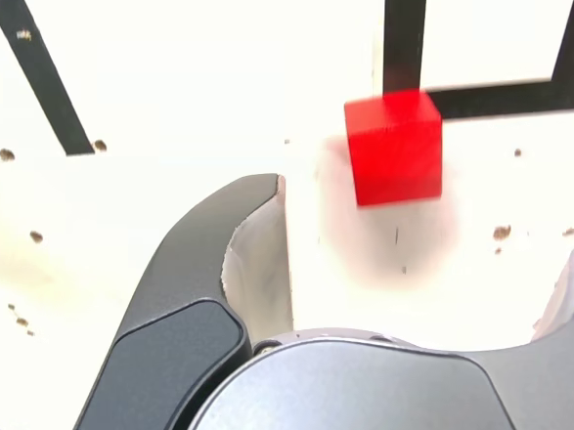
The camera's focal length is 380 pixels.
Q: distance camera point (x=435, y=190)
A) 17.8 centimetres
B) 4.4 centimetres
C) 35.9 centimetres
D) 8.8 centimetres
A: A
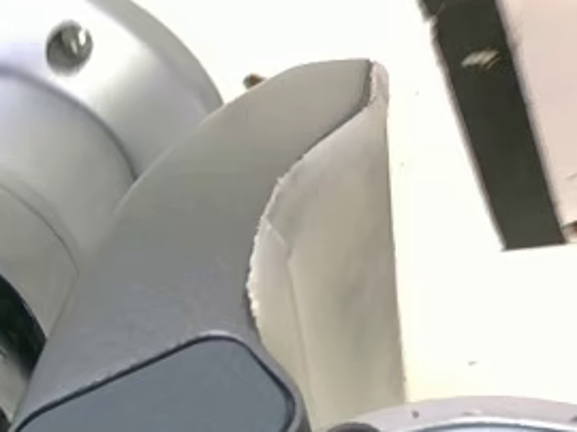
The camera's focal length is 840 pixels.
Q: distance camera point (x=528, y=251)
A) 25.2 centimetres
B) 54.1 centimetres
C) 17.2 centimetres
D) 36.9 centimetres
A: A
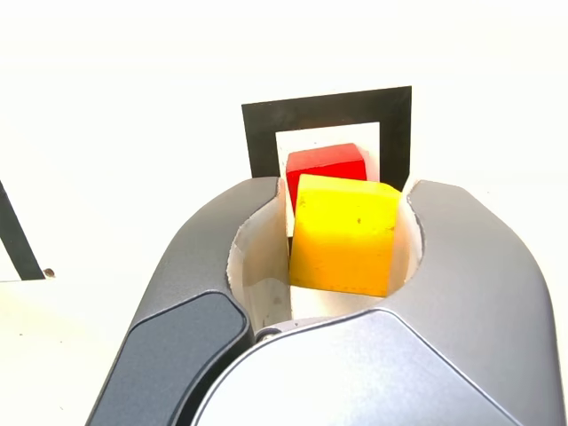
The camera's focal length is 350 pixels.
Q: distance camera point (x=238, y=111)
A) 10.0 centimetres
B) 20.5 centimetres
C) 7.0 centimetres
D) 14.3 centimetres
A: B
